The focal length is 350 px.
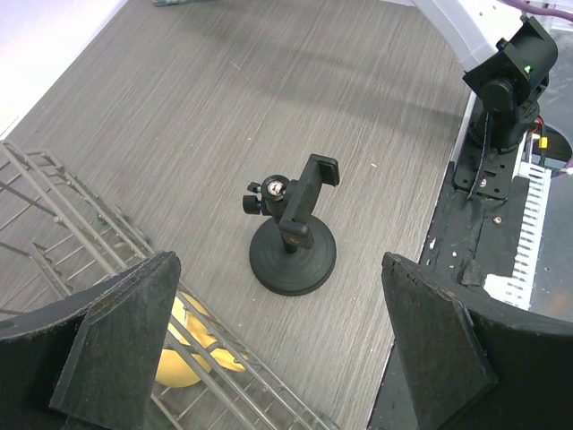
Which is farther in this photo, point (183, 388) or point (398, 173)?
point (398, 173)

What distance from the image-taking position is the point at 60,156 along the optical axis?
572 millimetres

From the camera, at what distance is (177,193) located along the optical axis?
0.52 m

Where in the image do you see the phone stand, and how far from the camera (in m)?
[292, 257], 0.438 m

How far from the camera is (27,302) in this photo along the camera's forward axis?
470 millimetres

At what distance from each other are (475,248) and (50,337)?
46.6 cm

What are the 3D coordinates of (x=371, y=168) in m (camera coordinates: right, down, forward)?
(0.120, -0.069, 0.503)

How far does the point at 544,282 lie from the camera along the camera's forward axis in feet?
1.35

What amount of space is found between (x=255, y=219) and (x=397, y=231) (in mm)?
190

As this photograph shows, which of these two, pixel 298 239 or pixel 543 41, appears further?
pixel 543 41

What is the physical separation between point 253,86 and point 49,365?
58.2cm

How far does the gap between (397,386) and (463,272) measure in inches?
6.19

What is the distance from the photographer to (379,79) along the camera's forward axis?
0.57m

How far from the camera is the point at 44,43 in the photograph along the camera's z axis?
64.9cm

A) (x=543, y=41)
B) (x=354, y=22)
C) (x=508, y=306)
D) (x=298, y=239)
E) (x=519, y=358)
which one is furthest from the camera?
(x=354, y=22)

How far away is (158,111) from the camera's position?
592 mm

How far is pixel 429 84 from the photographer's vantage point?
557mm

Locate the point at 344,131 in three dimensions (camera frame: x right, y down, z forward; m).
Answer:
(0.087, -0.130, 0.535)
